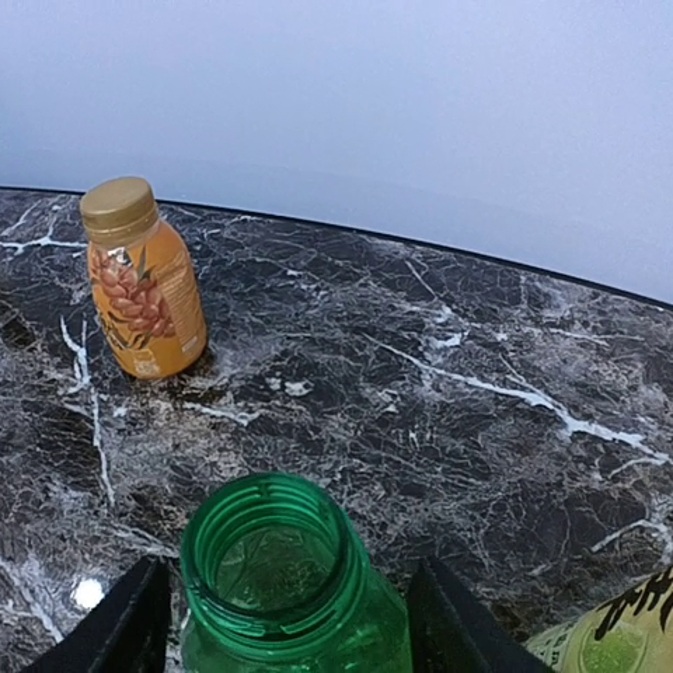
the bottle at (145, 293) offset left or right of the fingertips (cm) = 8 left
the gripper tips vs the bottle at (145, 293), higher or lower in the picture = lower
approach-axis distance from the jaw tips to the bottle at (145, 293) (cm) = 17
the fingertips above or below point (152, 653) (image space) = above
